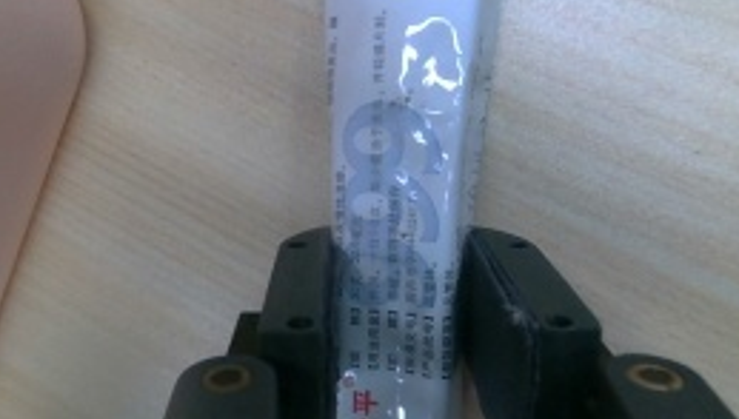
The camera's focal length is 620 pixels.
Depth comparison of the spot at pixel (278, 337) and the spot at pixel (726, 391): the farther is the spot at pixel (726, 391).
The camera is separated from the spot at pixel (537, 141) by 106 millimeters.
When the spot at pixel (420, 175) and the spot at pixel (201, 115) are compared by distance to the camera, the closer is the spot at pixel (420, 175).
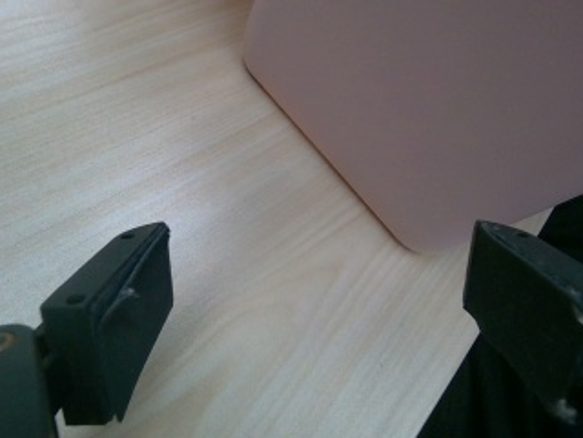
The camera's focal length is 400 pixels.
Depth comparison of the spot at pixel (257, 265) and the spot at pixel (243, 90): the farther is the spot at pixel (243, 90).
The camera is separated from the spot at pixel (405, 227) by 192 millimeters.
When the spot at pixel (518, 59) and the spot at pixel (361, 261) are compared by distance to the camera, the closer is the spot at pixel (518, 59).
